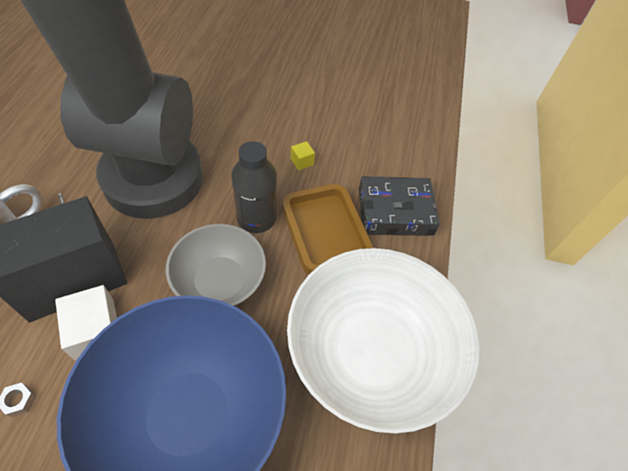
How far does the bowl at (173, 392) lie from the point of view of this shot? (Unit: mm) Answer: Around 464 mm.
How far does the cube at (302, 155) lie from the point of view of this shot? (Unit: mm) Answer: Around 623 mm.
How far does the spot at (437, 316) lie from the point of view of this shot? (Unit: mm) Answer: Around 505 mm.
How far does the bottle at (254, 188) lie from the point of view of this shot? (Unit: mm) Answer: Around 508 mm.
